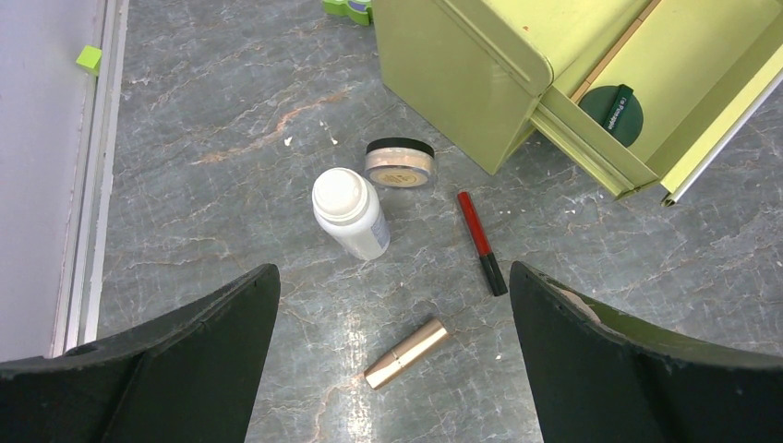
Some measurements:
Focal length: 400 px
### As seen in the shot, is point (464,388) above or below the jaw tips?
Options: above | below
below

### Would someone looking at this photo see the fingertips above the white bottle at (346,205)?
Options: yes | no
no

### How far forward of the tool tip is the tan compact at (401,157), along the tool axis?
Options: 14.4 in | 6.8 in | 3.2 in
6.8 in

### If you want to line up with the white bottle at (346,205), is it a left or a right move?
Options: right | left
left

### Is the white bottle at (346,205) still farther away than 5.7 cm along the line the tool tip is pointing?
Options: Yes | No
Yes

